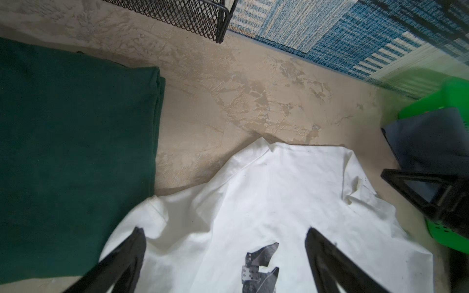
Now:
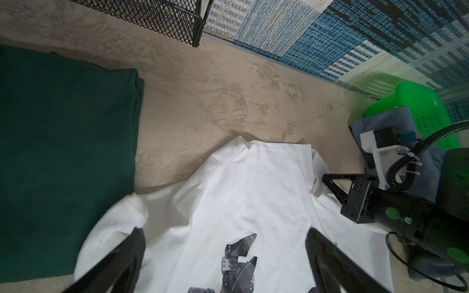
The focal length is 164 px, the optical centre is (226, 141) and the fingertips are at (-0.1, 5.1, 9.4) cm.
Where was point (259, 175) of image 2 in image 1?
[282, 179]
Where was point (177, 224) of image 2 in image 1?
[198, 229]
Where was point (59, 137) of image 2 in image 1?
[83, 135]
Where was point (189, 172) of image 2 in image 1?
[209, 174]
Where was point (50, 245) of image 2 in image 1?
[74, 244]
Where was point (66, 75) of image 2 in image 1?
[91, 73]
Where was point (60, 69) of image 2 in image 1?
[85, 68]
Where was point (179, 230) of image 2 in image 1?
[200, 236]
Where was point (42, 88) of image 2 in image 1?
[68, 87]
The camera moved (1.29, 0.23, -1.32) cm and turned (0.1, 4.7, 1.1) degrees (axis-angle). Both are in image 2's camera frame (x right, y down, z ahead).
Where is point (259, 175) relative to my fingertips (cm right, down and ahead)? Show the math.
Match in image 1: (282, 179)
Lens distortion: small
Corrected for the turn = (282, 179) rotated by (-0.1, -4.7, -1.1) degrees = (268, 177)
Shift in x = 268 - 259 = 9 px, too small to triangulate
Depth by eye: about 30.0 cm
Right of the camera: about 6.2 cm
Down from the camera: about 5.7 cm
From the fingertips = (right, down, depth) - fingertips = (6.2, 5.7, 30.0) - (-0.1, 5.1, 9.4) = (6.3, 0.6, 20.6) cm
Between the fingers? no
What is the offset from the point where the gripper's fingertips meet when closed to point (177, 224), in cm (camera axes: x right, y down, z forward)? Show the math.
Match in image 1: (198, 229)
Lens distortion: small
Corrected for the turn = (198, 229) rotated by (-0.1, -4.7, -1.1) degrees = (186, 232)
Shift in x = 186 - 177 = 9 px, too small to triangulate
Depth by eye: about 19.7 cm
Right of the camera: about -5.8 cm
Down from the camera: about 9.2 cm
From the fingertips = (right, down, depth) - fingertips = (-5.8, 9.2, 19.7) - (-0.1, 5.1, 9.4) = (-5.7, 4.1, 10.3) cm
Between the fingers? no
